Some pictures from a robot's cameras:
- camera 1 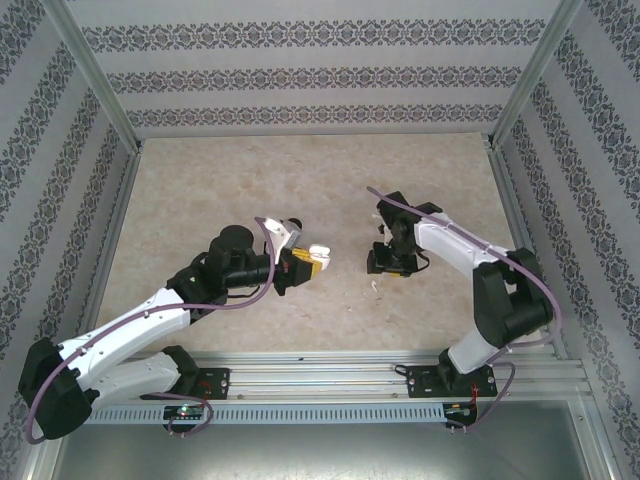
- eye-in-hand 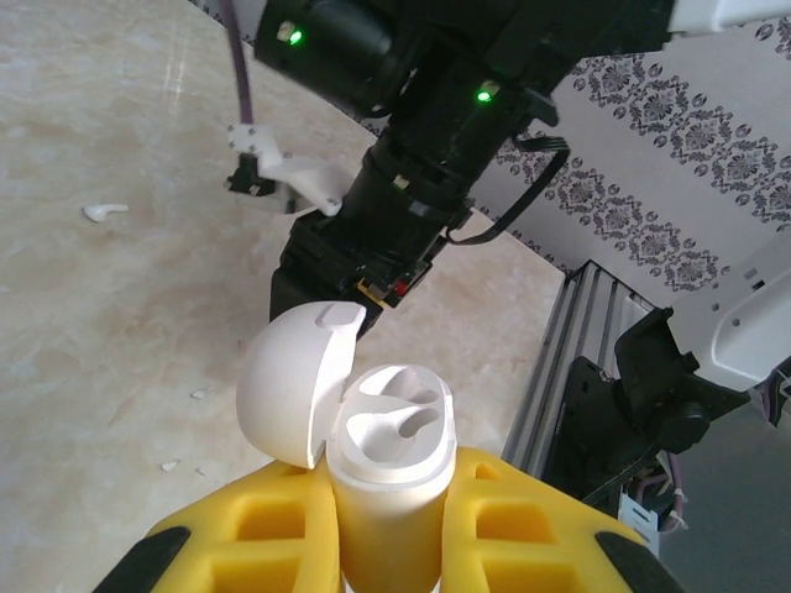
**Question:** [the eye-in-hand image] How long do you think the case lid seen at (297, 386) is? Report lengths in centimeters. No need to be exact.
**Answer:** I'd put the case lid seen at (297, 386) at 3 centimetres.

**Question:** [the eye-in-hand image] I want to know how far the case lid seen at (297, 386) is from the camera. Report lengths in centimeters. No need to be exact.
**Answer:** It's about 7 centimetres away.

